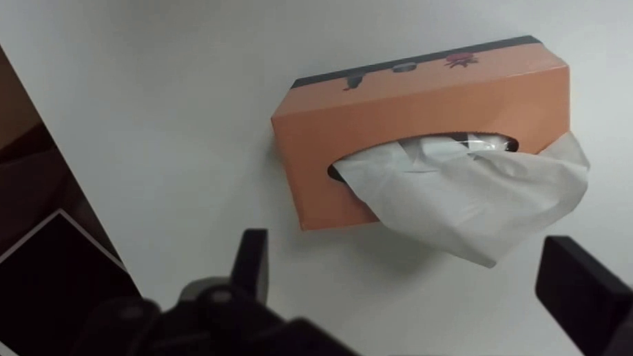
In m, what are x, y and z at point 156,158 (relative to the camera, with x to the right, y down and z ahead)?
(-0.196, -0.024, 0.617)

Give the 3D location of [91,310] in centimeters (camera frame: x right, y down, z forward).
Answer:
(-59.7, 35.3, 132.3)

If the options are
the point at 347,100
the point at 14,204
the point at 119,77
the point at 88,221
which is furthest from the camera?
the point at 88,221

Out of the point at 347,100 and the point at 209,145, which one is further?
the point at 209,145

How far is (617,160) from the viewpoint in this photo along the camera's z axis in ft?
1.77

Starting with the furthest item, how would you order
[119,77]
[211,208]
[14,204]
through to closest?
[14,204] → [211,208] → [119,77]

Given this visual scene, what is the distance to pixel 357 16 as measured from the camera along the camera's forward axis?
512 millimetres

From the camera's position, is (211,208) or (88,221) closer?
(211,208)

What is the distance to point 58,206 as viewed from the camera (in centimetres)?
147.3

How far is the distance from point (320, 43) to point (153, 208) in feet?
1.00

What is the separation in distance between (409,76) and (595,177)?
256mm

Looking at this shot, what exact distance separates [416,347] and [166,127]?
43.6 centimetres

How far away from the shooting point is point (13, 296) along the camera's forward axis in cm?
122.8

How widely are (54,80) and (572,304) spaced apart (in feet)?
1.99

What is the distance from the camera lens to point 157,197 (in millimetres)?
642

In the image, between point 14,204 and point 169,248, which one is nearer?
point 169,248

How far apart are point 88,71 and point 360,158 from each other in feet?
1.14

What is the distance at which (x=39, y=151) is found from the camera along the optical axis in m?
1.13

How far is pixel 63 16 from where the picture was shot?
555mm

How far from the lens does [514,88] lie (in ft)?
1.29

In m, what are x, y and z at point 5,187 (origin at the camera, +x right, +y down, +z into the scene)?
(-0.685, 0.021, 1.105)

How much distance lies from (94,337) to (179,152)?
1.732 feet

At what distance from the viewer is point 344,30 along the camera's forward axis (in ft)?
1.71
